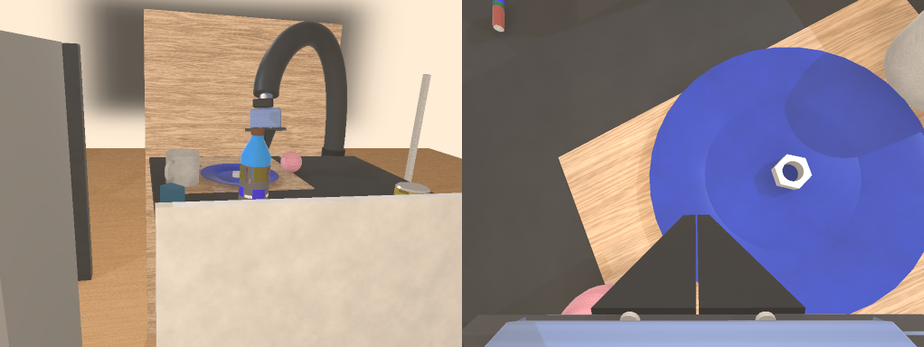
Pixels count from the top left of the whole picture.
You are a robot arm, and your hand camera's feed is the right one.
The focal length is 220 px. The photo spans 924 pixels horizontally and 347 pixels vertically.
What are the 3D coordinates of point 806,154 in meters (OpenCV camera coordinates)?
(0.100, -0.017, 0.194)

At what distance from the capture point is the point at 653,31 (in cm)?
23.9

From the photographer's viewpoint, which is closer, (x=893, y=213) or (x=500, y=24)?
(x=893, y=213)

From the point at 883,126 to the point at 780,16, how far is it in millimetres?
145

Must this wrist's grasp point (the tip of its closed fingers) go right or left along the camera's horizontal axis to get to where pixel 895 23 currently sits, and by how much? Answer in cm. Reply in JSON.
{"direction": "right", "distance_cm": 18.7}

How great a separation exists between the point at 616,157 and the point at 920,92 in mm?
269

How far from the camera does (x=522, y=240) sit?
22.1cm

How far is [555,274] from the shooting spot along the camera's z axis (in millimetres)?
212

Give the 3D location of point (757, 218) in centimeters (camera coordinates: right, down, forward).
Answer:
(5.6, 3.9, 19.1)

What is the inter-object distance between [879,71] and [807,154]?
10.4 centimetres

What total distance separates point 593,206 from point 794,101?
21.5 cm

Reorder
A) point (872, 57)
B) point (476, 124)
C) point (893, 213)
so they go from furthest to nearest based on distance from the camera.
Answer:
1. point (476, 124)
2. point (872, 57)
3. point (893, 213)

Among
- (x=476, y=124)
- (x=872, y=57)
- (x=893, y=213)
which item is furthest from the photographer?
(x=476, y=124)

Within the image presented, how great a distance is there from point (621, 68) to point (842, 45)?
22.1 centimetres

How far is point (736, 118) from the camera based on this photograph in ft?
0.679

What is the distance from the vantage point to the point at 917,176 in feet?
0.568

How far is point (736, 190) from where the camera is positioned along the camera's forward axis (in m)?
0.197

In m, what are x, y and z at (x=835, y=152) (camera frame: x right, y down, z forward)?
(0.124, -0.018, 0.192)

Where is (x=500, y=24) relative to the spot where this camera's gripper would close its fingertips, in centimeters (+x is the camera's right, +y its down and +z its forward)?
(-22.6, -20.4, 13.3)

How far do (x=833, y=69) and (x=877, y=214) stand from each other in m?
0.127

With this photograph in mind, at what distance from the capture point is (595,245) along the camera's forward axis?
20.9 cm

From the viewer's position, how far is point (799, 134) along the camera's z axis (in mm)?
198

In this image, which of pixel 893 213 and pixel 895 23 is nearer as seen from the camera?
pixel 893 213

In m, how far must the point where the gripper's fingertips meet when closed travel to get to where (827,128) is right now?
0.154

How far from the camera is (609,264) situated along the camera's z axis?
20.5 cm

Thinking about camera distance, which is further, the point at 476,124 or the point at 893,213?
the point at 476,124
